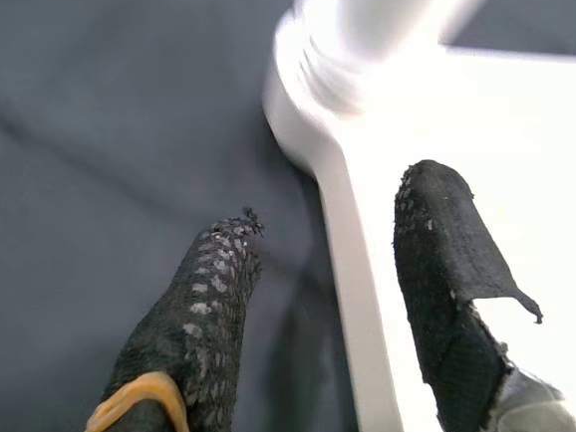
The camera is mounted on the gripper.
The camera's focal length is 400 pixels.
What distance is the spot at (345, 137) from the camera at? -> 13.7 cm
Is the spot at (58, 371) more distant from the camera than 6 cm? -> yes
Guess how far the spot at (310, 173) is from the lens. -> 16.4 cm
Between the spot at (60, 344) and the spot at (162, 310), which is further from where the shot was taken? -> the spot at (60, 344)
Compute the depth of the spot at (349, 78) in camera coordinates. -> 13.3 cm
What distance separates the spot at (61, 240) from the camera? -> 13.2 cm
